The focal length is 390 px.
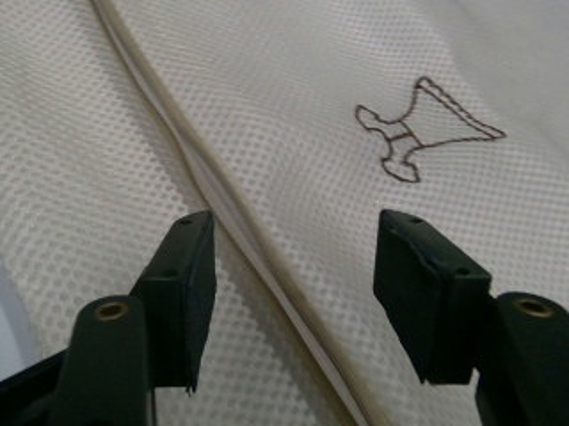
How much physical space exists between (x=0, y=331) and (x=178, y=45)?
0.476 ft

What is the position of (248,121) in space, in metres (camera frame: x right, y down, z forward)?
(-0.017, -0.042, 0.175)

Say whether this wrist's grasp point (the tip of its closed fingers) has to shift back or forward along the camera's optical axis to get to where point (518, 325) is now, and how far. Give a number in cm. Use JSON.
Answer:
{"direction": "back", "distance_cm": 4.7}

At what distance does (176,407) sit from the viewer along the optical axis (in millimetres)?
99

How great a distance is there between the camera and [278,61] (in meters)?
0.207

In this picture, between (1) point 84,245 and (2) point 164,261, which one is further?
(1) point 84,245

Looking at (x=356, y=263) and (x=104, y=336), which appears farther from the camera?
(x=356, y=263)

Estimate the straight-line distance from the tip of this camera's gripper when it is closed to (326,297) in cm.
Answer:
3.1

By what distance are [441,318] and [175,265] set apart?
0.051 metres

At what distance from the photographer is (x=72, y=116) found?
0.157 meters

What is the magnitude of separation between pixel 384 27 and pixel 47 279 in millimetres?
222

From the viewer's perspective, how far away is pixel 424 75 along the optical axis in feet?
0.743

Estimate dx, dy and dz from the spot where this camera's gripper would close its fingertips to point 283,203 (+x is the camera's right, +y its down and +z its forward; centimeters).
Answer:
(-0.3, -1.0, 4.7)

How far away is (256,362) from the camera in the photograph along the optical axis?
11.7 cm

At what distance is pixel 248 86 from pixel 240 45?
0.030 metres

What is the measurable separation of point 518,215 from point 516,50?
0.155m

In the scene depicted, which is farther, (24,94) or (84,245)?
(24,94)

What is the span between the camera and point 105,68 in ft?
0.565

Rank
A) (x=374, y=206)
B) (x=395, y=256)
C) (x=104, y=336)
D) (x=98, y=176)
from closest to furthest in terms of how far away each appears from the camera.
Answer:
(x=104, y=336)
(x=395, y=256)
(x=98, y=176)
(x=374, y=206)

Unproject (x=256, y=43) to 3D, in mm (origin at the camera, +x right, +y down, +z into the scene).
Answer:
(-15, -92, 208)

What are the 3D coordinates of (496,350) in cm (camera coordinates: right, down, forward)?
(3.6, 2.3, 6.7)

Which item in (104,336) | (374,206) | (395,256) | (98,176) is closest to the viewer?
(104,336)

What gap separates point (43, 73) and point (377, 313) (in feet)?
0.551

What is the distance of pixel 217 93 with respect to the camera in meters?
0.179

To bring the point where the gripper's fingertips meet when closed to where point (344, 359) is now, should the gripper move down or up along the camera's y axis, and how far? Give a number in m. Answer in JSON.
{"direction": "down", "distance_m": 0.039}

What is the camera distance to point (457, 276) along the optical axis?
0.234ft

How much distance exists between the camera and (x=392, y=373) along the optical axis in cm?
12.0
